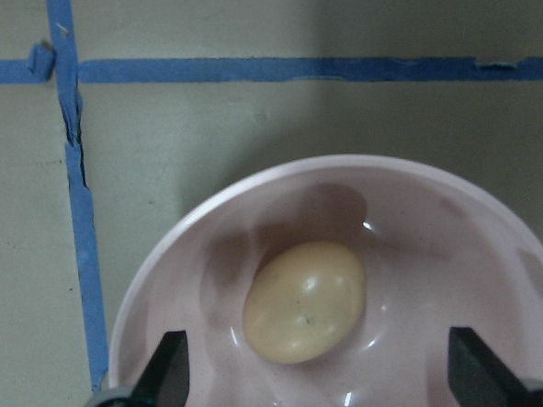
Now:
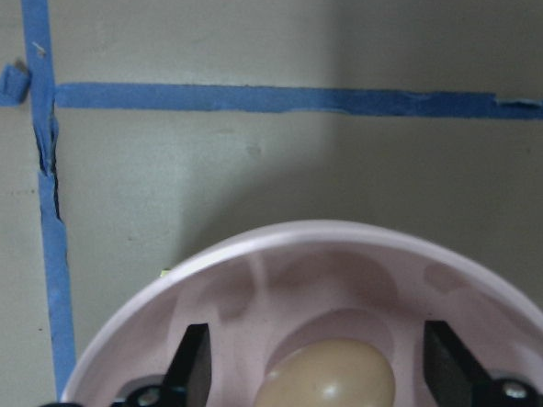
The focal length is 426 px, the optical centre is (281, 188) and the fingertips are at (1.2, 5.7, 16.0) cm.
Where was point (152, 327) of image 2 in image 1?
[172, 279]
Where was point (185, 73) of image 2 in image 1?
[196, 47]
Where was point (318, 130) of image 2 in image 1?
[318, 96]
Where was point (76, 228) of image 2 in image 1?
[101, 194]
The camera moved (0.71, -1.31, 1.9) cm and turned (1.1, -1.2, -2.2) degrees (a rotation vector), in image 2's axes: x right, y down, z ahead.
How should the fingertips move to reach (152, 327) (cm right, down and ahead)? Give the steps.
In image 1: (172, 279)
Lens distortion: small
With the camera's turn undone = (172, 279) rotated by (-1.1, 1.2, 2.2) degrees = (177, 283)
Parallax in y = 283 - 327 = -44 px
Pixels from centre = 283 - 188 = 95 px
Depth = (focal length · move down - pixels from centre · move ahead) / parallax = (426 · (-1.31) - 95 · 1.9) / (-44) = (-558.06 - 180.5) / (-44) = -738.56 / (-44) = 16.8 cm
Right of the camera = (x - centre x) · depth / focal length = (152 - 281) · 16.8 / 426 = -5.1 cm
Down from the camera = (y - centre y) · depth / focal length = (327 - 188) · 16.8 / 426 = 5.5 cm
From the fingertips = (right, down, depth) - fingertips = (-5.1, 5.5, 16.8) - (1.2, 5.7, 16.0) = (-6.3, -0.2, 0.8) cm
Between the fingers? no
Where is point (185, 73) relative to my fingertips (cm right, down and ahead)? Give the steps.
In image 1: (196, 47)
Lens distortion: small
With the camera's turn undone = (196, 47) rotated by (-1.1, 1.2, 2.2) degrees = (211, 54)
Parallax in x = 211 - 185 = 26 px
Pixels from centre = 211 - 281 = -70 px
Depth = (focal length · move right - pixels from centre · move ahead) / parallax = (426 · 0.71 - (-70) · 1.9) / 26 = (302.46 - (-133)) / 26 = 435.46 / 26 = 16.7 cm
Right of the camera = (x - centre x) · depth / focal length = (185 - 281) · 16.7 / 426 = -3.8 cm
Down from the camera = (y - centre y) · depth / focal length = (73 - 188) · 16.7 / 426 = -4.5 cm
From the fingertips = (right, down, depth) - fingertips = (-3.8, -4.5, 16.7) - (1.2, 5.7, 16.0) = (-5.0, -10.2, 0.7) cm
Between the fingers? no
